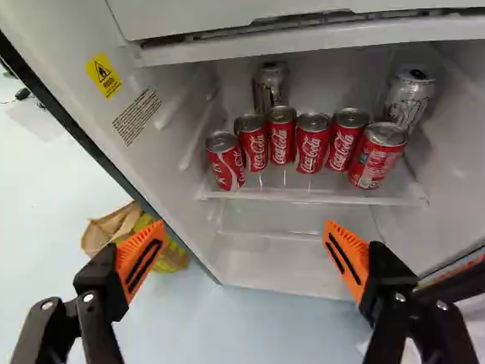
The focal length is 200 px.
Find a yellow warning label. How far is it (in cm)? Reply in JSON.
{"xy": [99, 69], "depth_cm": 18.4}
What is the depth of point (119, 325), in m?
0.606
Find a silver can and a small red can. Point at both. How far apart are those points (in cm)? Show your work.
Silver can: at (412, 84), depth ~ 27.4 cm
Small red can: at (223, 149), depth ~ 31.5 cm
Difference in the image plane ~ 27.9 cm
Depth difference = 31.5 - 27.4 = 4.1 cm
Total distance = sqrt(difference in the image plane**2 + depth difference**2) = sqrt(27.9**2 + 4.1**2) = 28.2 cm
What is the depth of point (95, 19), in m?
0.174
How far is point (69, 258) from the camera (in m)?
0.772
